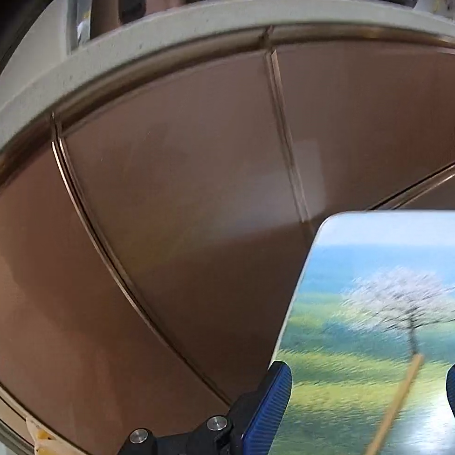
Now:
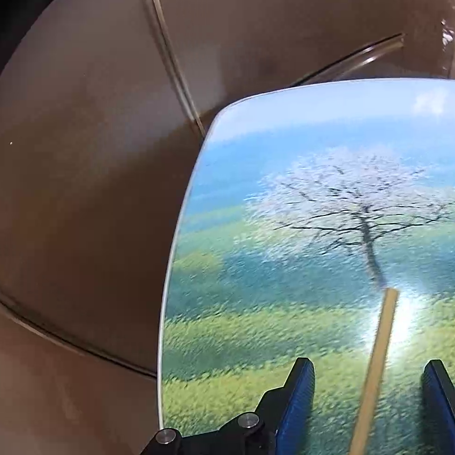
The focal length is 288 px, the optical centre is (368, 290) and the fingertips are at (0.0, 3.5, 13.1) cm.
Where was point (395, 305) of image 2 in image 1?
[420, 364]
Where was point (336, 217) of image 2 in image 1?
[395, 311]
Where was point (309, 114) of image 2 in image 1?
[388, 238]
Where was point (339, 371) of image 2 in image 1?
[382, 392]
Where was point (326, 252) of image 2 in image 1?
[386, 330]
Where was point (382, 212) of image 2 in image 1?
[423, 312]
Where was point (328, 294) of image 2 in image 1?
[383, 353]
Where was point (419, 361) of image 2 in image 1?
[428, 395]
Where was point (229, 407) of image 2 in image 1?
[310, 402]
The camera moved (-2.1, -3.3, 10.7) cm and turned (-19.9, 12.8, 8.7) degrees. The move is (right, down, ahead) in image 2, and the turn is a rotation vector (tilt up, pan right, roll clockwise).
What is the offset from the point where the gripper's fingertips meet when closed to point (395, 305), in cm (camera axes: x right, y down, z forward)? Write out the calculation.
In image 1: (420, 364)
Lens distortion: too large to triangulate
Depth by eye ≈ 14.2 cm
Right of the camera = (x − centre x) × depth / focal length = (395 − 368) × 14.2 / 288 = 1.3 cm
Down from the camera = (y − centre y) × depth / focal length = (305 − 290) × 14.2 / 288 = 0.7 cm
From the fingertips = (right, down, depth) − fingertips = (1.3, 0.7, 14.2) − (0.0, 3.5, 13.1) = (1.3, -2.8, 1.1) cm
Would the fingertips close on that exact spot? no
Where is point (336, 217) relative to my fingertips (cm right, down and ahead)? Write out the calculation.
In image 1: (395, 311)
Lens distortion: too large to triangulate
Depth by eye ≈ 16.6 cm
Right of the camera ≈ -1.9 cm
Down from the camera ≈ -4.4 cm
From the fingertips = (right, down, depth) − fingertips = (-1.9, -4.4, 16.6) − (0.0, 3.5, 13.1) = (-1.9, -7.9, 3.5) cm
Would the fingertips close on that exact spot? no
